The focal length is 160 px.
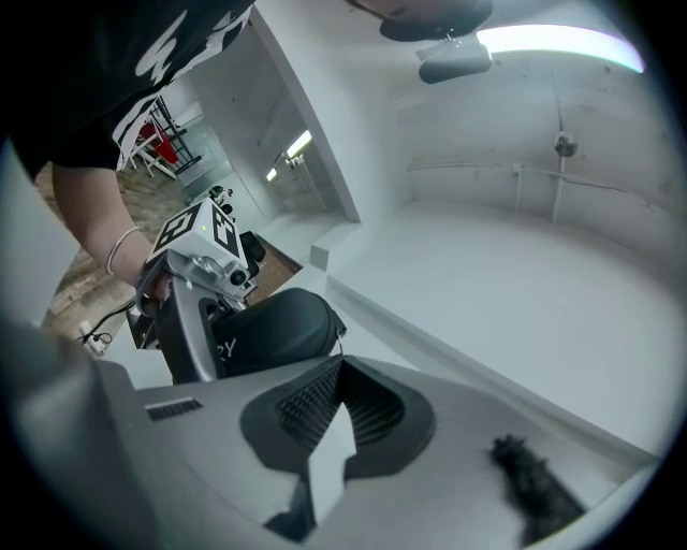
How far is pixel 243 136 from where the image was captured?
3.725m

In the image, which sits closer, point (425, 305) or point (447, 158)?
point (425, 305)

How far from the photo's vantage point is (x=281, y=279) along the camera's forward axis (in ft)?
7.295

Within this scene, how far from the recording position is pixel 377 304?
1.044m

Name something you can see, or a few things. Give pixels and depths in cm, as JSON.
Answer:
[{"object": "case", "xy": [269, 328], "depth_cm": 9.0}]

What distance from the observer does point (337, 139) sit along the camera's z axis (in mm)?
1232

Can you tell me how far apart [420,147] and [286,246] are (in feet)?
8.509

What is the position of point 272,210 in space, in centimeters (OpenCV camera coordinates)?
(-265.4, -233.4, 536.3)

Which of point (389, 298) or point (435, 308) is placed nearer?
point (435, 308)

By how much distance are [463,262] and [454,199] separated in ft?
3.744

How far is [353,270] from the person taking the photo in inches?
55.85

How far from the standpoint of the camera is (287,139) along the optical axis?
2977 millimetres

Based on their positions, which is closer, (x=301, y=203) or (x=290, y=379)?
(x=290, y=379)

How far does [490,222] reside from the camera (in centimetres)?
115.4

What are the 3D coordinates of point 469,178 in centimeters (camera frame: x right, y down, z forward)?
(132.6, -102.2, 133.5)

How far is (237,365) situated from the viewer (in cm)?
8.1

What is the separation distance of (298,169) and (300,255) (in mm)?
2091

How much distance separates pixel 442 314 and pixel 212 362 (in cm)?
96.6
